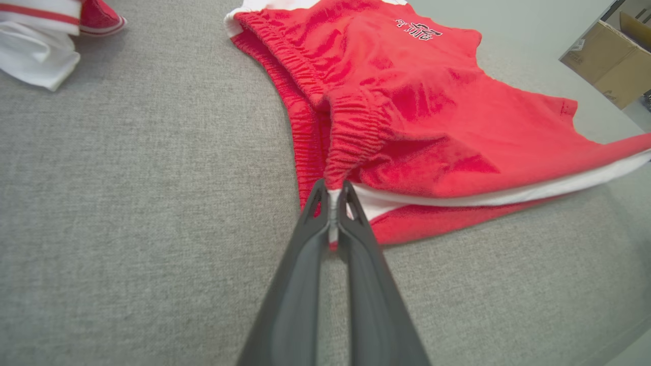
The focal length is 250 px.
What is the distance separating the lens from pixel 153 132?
12.2 cm

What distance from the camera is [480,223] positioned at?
152mm

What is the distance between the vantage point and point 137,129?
12.1 centimetres

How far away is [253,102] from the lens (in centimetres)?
15.1

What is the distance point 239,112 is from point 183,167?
0.150 ft

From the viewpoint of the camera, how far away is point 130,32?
158 millimetres

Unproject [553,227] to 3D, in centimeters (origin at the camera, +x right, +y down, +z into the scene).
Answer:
(16.0, 3.6, 16.7)

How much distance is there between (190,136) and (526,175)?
0.710 ft

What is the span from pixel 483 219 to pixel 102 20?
0.252 meters

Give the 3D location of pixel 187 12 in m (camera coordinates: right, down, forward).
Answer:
(-0.108, -0.128, 0.188)

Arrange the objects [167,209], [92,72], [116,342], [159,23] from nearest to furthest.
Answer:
[116,342] → [167,209] → [92,72] → [159,23]

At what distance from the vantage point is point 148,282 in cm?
9.2

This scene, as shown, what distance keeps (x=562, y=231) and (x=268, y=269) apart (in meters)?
0.204

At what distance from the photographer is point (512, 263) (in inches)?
5.64

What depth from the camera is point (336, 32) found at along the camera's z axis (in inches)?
7.69

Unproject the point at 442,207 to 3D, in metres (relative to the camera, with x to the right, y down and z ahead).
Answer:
(0.071, 0.019, 0.149)

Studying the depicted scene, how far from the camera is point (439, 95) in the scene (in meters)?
0.180

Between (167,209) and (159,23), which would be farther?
(159,23)

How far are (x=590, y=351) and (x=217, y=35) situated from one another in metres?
0.319

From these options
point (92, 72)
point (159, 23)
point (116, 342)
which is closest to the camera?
point (116, 342)

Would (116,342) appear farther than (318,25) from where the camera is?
No

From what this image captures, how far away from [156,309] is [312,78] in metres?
0.142

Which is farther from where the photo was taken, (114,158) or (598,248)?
(598,248)
